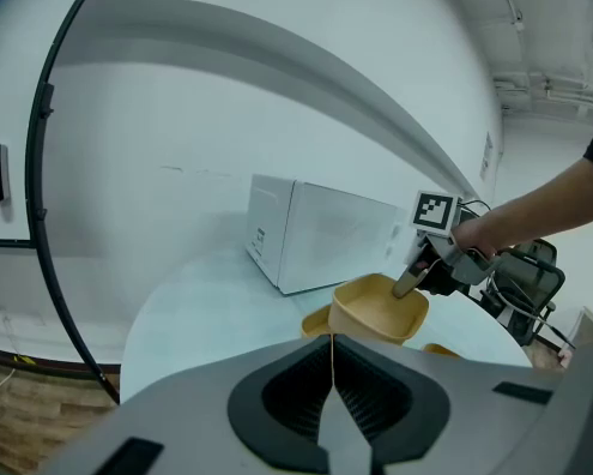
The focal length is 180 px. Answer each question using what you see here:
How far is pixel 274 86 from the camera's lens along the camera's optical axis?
58.6cm

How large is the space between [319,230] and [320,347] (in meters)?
0.304

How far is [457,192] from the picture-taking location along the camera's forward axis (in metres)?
1.488

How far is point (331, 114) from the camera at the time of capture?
708 mm

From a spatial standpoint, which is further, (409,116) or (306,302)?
(409,116)

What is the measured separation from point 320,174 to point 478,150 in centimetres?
188.9

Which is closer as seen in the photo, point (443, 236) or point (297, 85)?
point (443, 236)

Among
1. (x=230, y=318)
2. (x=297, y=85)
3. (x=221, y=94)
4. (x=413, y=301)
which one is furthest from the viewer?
(x=297, y=85)

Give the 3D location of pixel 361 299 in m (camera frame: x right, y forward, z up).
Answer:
(0.114, 0.300, -0.112)

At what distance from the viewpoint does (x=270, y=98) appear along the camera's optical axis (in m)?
0.597

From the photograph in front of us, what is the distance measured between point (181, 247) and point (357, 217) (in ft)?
2.048

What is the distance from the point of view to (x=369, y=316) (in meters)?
0.266

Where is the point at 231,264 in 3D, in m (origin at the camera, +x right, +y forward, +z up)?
(-0.187, 0.515, -0.076)

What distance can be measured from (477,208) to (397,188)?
1918 mm

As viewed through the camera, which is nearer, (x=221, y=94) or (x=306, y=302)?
(x=306, y=302)

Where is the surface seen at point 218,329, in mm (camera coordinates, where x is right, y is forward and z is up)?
(-138, 286, -155)

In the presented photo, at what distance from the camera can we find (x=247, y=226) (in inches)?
22.71

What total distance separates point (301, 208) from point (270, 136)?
465 millimetres

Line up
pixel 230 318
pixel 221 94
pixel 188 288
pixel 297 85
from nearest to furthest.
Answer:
1. pixel 230 318
2. pixel 188 288
3. pixel 221 94
4. pixel 297 85

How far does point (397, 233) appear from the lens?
1.846 ft

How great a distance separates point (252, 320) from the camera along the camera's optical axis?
12.67 inches

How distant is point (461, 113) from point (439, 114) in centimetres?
47.5

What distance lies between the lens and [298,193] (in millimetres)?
332
